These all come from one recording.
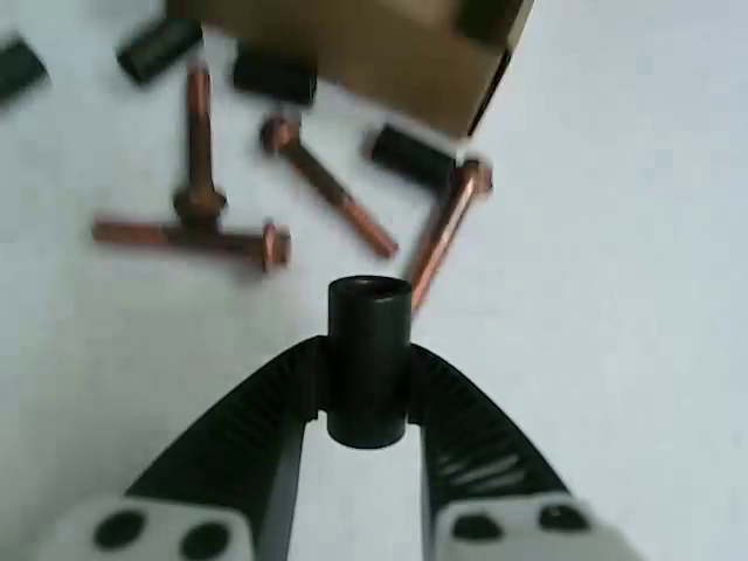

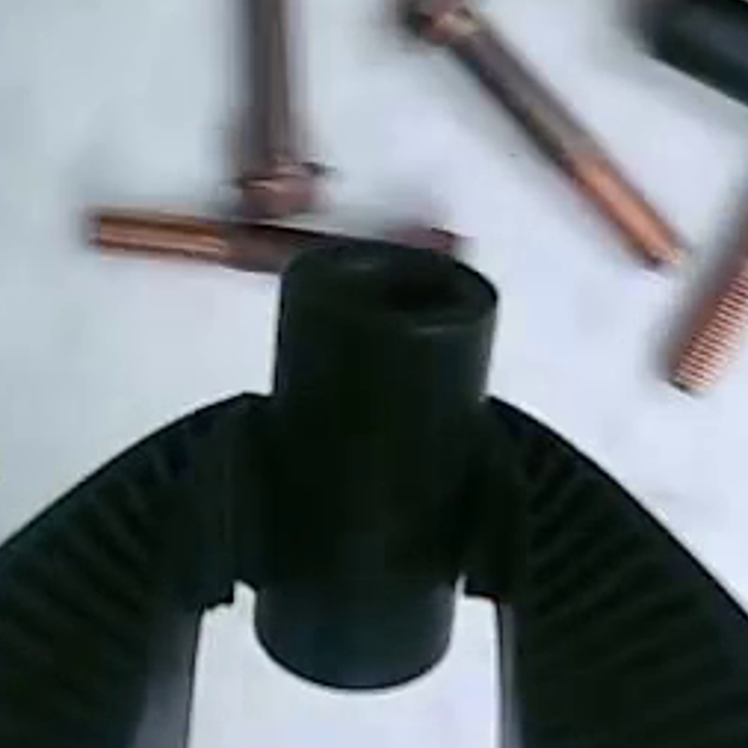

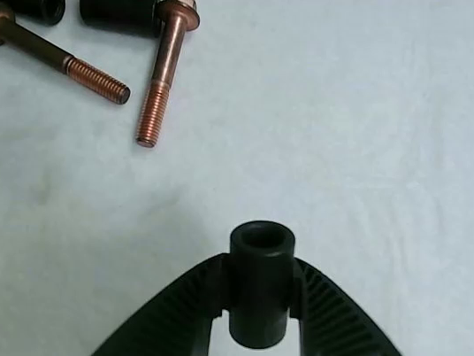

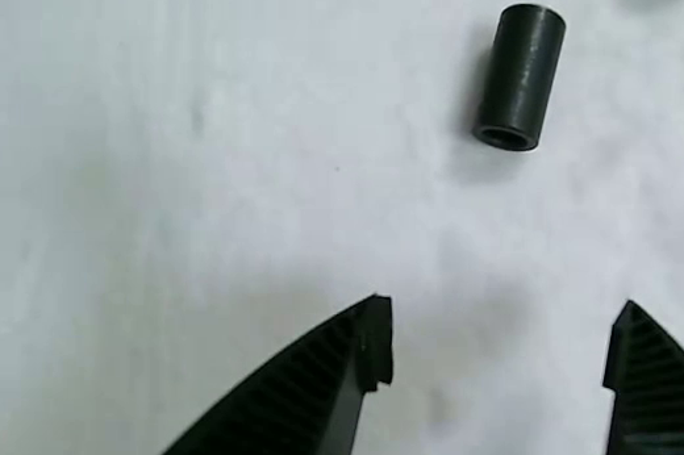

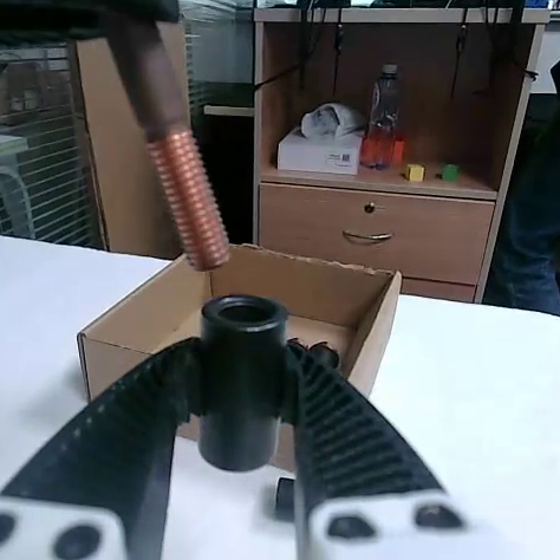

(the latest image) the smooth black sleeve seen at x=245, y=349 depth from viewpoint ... 122 mm
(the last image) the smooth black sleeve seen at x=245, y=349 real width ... 20 mm
